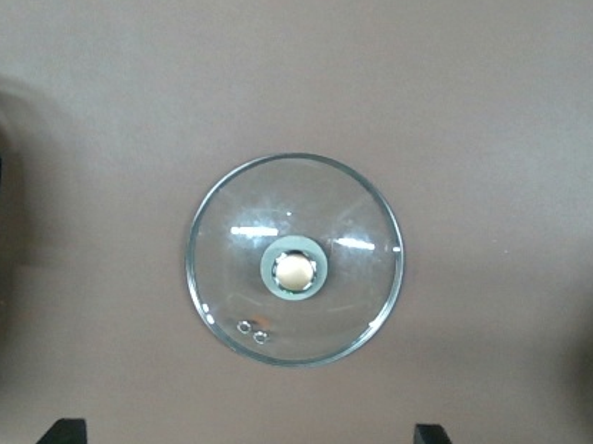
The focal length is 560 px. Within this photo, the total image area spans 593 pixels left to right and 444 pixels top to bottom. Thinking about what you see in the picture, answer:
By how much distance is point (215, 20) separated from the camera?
0.601 metres

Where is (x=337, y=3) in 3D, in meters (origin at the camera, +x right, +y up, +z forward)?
(0.044, 0.234, 0.603)

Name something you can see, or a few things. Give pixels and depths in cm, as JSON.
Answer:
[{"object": "lid", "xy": [240, 224], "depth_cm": 61.6}]

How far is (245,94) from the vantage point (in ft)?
1.994

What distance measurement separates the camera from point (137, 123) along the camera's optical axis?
0.607 meters

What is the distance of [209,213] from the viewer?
2.018 ft

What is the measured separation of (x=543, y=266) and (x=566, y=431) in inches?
7.93

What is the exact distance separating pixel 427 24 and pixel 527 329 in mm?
359

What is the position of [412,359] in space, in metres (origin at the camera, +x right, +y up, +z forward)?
(0.133, -0.158, 0.634)

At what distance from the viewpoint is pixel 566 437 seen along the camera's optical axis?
64.5cm

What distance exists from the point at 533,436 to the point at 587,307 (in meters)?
0.164

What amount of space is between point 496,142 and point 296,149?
22.1 centimetres

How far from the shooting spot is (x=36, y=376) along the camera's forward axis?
0.626 metres

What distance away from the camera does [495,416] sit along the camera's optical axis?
64.1cm

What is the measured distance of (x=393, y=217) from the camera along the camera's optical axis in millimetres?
620
